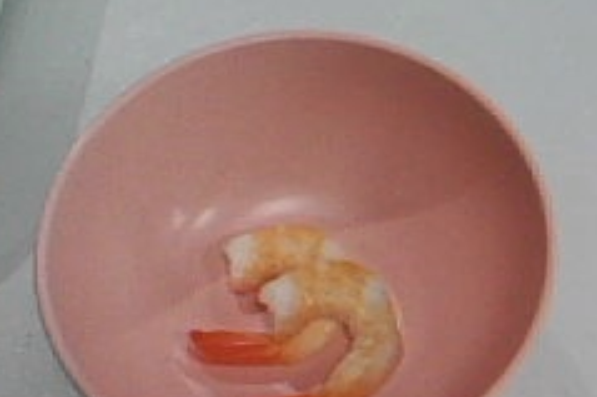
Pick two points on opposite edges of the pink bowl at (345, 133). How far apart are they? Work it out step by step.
Real size ≈ 13.3 cm
Opposite edges: (38, 260), (550, 260)
Size in pixels = 550 - 38 = 512 px
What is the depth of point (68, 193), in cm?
32.9
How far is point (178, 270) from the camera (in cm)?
36.7
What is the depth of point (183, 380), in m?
0.35
